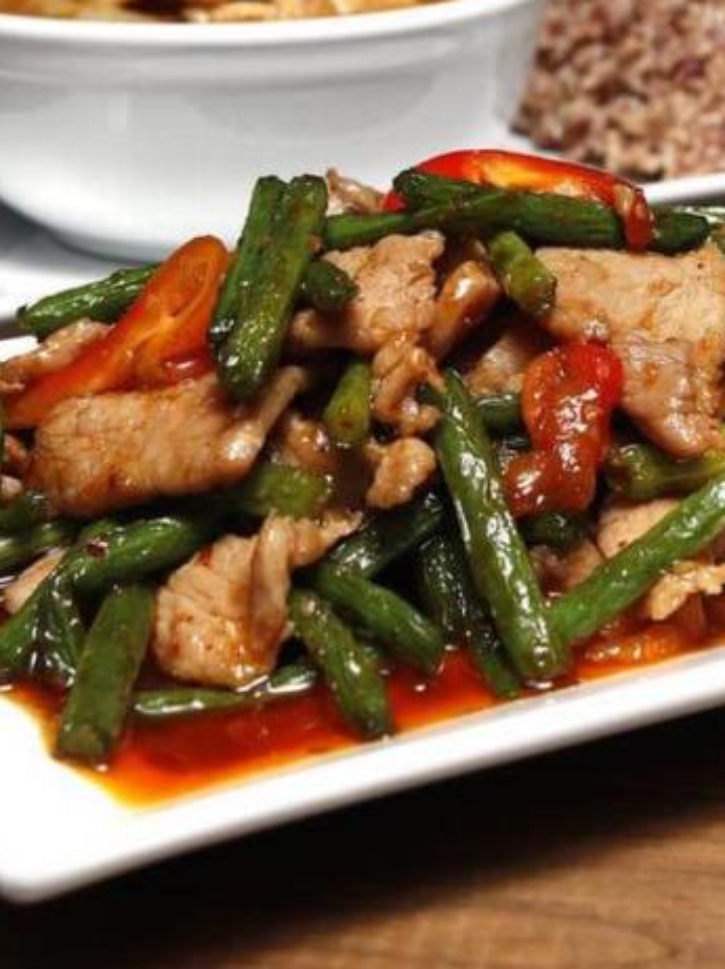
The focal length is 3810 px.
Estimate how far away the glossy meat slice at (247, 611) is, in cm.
53.9
